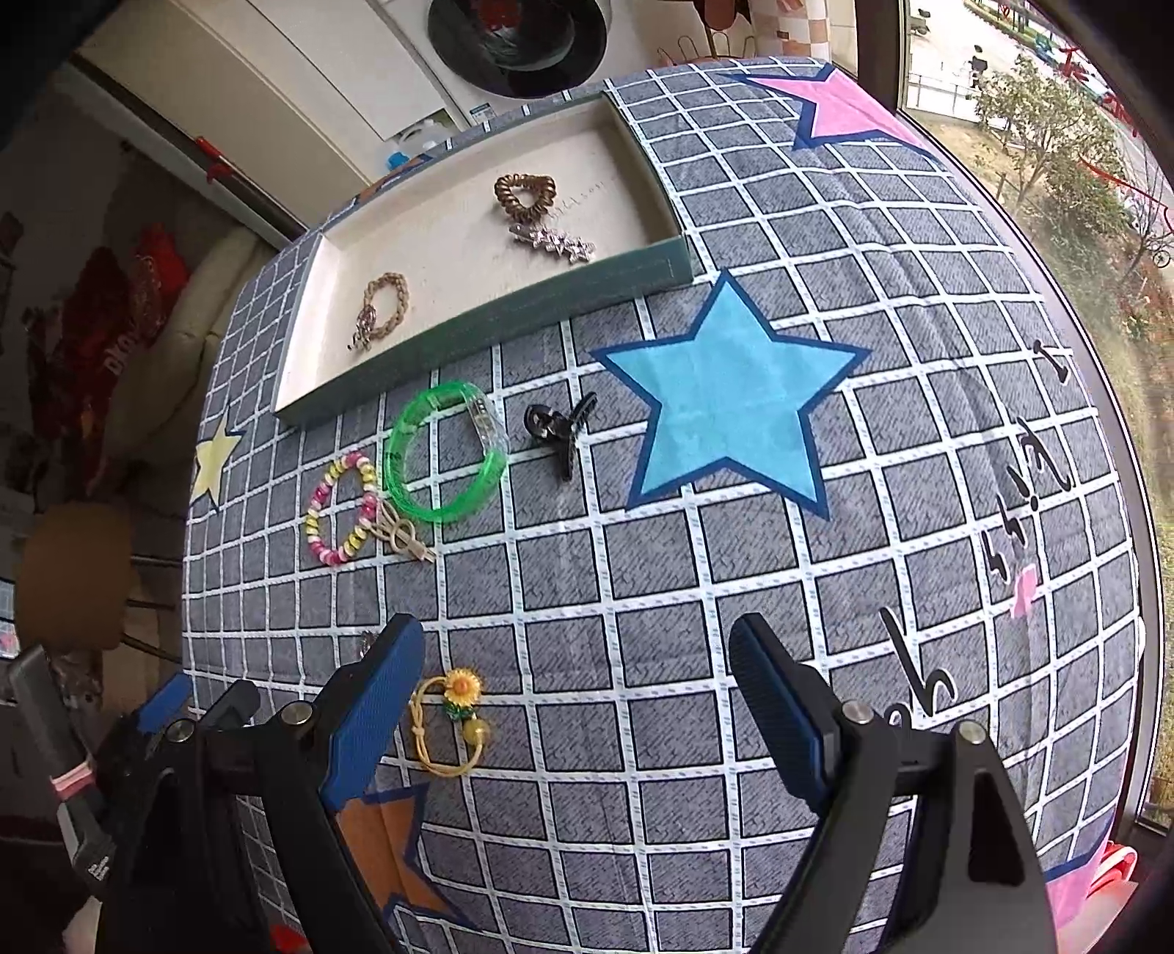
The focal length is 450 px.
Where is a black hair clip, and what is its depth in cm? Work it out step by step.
Position in the image: (548, 425)
Edges: (523, 418), (576, 435)
Apparent span = √((576 - 523)² + (435 - 418)²) = 56 px
True span ≈ 2.6 cm
Distance from the camera = focal length × true span / apparent span = 450 × 2.6 / 56 = 20.9 cm
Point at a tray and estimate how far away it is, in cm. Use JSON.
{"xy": [478, 286], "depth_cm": 26.4}
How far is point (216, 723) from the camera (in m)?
0.147
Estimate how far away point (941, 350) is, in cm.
16.1
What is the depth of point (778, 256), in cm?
20.4
